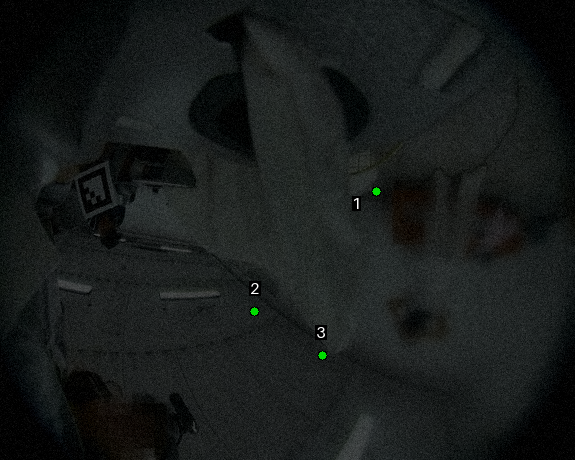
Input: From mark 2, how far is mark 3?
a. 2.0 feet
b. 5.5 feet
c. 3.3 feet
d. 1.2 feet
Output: b
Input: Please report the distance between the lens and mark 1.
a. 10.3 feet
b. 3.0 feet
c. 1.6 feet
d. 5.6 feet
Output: d
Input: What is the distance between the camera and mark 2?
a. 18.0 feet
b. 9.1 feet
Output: b
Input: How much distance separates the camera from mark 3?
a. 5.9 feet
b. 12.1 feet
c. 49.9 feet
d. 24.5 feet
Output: a
